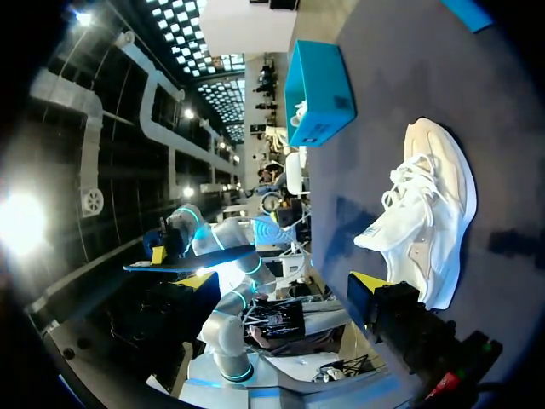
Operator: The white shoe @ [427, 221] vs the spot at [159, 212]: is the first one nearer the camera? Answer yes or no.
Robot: yes
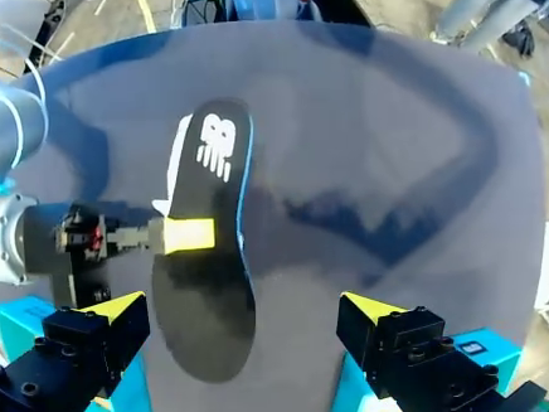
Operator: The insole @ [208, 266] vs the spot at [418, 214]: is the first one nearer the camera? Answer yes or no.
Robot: yes
